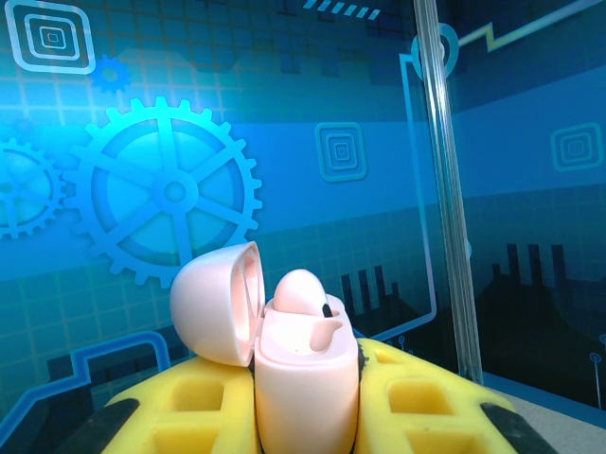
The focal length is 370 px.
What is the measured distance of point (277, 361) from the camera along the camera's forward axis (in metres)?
0.068

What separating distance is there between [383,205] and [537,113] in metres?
0.330

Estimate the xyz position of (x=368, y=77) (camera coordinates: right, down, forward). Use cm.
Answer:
(13.7, -31.2, 76.6)

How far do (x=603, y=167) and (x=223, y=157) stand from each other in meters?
0.633

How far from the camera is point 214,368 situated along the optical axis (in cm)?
7.7

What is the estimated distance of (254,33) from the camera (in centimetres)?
63.6

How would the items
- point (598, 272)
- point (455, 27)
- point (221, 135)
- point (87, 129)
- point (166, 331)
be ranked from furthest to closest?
1. point (455, 27)
2. point (598, 272)
3. point (221, 135)
4. point (166, 331)
5. point (87, 129)

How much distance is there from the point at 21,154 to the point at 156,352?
0.319 meters

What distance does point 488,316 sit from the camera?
2.746 ft

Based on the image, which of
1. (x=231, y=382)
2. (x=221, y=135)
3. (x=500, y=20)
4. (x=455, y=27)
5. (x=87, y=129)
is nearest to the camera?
(x=231, y=382)

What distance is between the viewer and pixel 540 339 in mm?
745

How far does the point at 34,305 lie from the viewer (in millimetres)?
464

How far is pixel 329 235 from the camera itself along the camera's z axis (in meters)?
0.704

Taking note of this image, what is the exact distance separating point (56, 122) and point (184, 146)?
0.549 feet

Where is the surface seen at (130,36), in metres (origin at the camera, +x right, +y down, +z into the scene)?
(-0.253, -0.278, 0.534)

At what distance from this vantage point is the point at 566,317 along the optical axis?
69.6 centimetres

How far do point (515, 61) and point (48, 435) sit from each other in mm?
964

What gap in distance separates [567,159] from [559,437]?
1.558 ft

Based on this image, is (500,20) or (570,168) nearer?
(570,168)

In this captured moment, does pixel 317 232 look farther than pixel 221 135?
Yes

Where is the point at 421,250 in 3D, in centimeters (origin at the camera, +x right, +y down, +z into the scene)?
(26.8, 5.3, 83.1)

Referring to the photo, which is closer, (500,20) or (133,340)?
(133,340)

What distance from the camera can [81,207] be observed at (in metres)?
0.495
